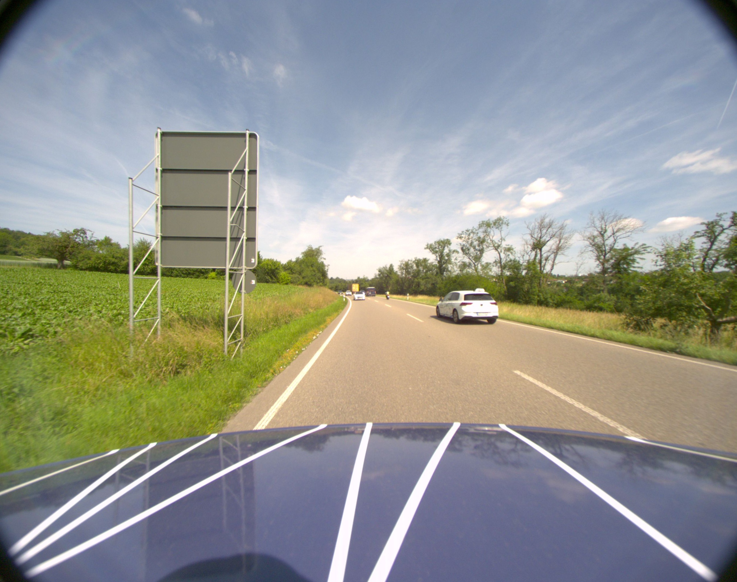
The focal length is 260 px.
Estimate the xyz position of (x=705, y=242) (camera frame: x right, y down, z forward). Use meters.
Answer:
(49.14, -7.55, 37.92)

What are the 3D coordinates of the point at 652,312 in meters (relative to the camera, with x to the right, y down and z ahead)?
(12.11, 0.78, 11.07)

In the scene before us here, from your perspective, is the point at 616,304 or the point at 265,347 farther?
the point at 616,304

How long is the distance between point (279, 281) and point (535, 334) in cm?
5231

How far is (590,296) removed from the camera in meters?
42.1

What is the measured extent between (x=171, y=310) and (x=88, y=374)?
8.54m

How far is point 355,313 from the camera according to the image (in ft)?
62.7

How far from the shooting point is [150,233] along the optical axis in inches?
243

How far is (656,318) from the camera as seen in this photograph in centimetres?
1102

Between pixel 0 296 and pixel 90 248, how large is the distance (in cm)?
5014

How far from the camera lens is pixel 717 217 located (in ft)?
119

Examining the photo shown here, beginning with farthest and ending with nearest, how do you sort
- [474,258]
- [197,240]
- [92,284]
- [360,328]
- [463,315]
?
[474,258] > [92,284] > [360,328] > [463,315] > [197,240]

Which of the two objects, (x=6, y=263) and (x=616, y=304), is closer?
(x=616, y=304)

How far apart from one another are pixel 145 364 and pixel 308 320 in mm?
8947

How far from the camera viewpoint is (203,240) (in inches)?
246

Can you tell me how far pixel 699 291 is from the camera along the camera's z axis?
908 cm

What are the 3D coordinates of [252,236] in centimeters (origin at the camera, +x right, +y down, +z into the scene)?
(-281, -139, 621)

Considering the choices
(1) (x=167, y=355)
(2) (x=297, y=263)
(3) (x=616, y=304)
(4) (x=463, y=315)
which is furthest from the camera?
(2) (x=297, y=263)

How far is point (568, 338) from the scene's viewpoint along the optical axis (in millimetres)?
8594

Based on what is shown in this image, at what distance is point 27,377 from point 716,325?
62.3 ft

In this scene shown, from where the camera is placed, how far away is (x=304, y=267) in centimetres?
6256

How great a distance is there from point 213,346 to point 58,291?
19.7 m
